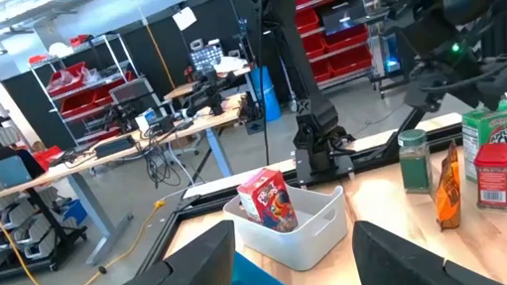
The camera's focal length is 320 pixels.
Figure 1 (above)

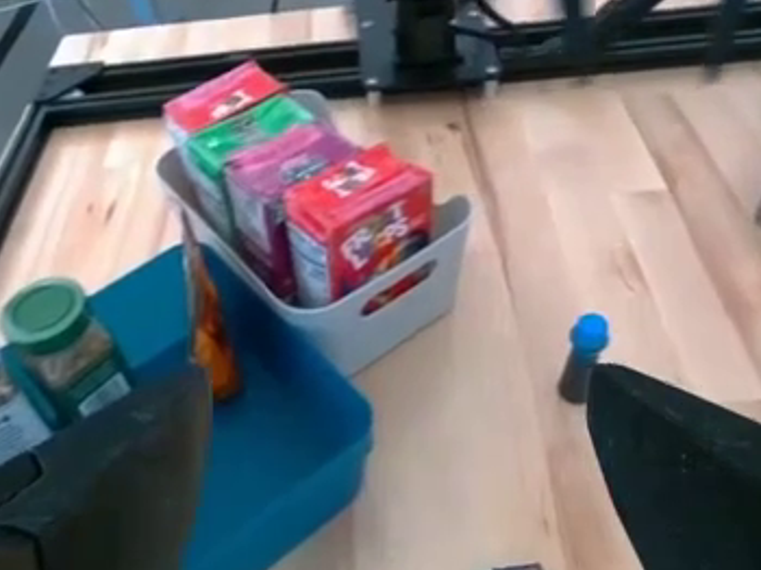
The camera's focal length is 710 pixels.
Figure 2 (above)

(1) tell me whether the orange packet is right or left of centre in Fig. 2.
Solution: left
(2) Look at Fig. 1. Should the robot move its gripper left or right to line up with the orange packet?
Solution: right
